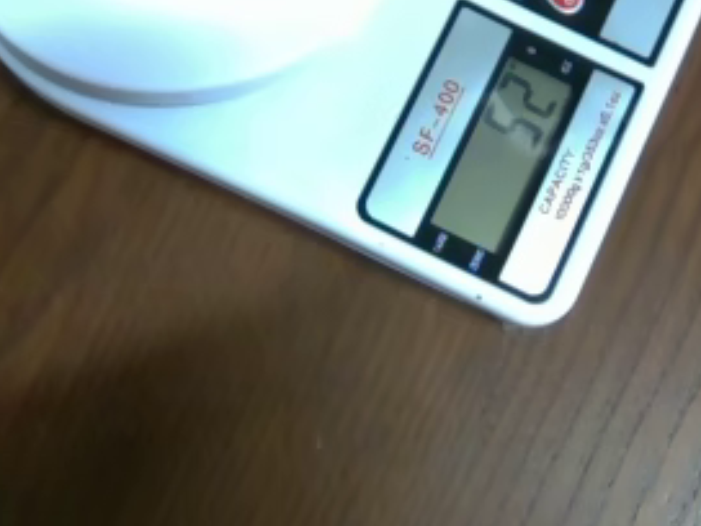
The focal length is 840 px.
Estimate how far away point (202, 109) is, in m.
0.23
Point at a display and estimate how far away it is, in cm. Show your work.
Position in the image: (527, 109)
Endpoints: (462, 239), (545, 73)
Span in pixels = √((545 - 462)² + (239 - 73)²) = 186 px
True span ≈ 5.1 cm
Distance = focal length × true span / span in pixels = 840 × 5.1 / 186 = 23.0 cm
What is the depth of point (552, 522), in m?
0.22
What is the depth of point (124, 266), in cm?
24.3
